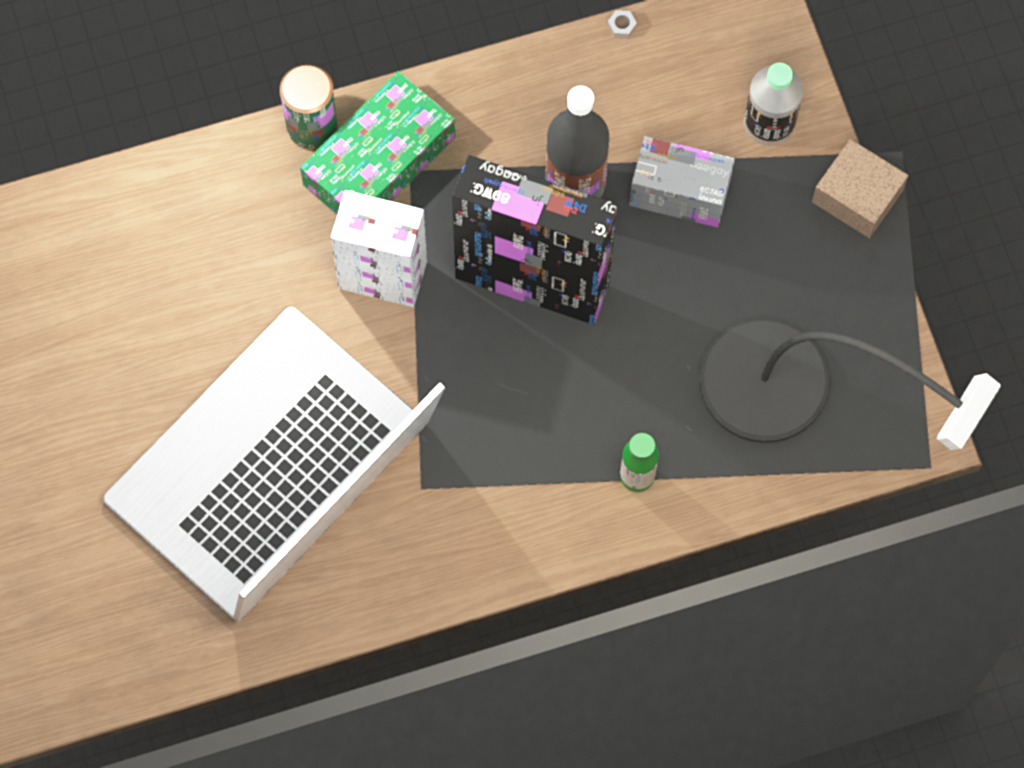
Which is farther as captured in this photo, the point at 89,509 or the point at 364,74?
the point at 364,74

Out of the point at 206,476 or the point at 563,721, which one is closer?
the point at 563,721

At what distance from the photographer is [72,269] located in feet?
12.274

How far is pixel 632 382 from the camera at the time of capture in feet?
12.124

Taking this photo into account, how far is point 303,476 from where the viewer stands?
364.2 cm

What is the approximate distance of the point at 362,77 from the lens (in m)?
4.516

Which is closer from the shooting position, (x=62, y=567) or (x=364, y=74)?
(x=62, y=567)

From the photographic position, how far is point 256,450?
11.981 feet

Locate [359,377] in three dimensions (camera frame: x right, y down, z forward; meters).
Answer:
(-0.190, -0.008, 3.683)

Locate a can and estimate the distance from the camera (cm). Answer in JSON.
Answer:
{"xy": [308, 106], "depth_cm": 368.0}

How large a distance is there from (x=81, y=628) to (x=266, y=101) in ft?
3.845

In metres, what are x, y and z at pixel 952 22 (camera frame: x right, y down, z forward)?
(0.676, -0.555, 4.549)

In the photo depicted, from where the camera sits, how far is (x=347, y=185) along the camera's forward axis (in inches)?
146.13

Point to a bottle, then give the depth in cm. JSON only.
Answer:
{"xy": [578, 146], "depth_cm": 356.3}

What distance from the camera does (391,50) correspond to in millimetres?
4531

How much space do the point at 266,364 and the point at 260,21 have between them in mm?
1012

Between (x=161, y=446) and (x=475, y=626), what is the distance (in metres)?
0.755

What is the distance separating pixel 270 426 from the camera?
3663 mm

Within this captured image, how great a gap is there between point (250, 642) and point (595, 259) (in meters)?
0.626
